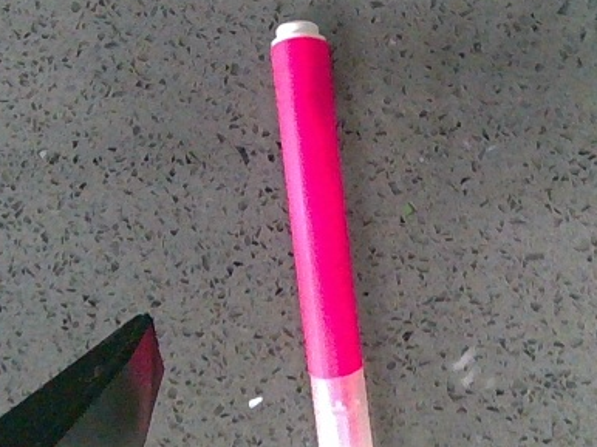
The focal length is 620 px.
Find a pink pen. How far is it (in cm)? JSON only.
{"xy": [299, 51], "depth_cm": 16.2}
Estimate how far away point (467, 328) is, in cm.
17.0
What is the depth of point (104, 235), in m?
0.183
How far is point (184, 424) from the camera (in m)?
0.181
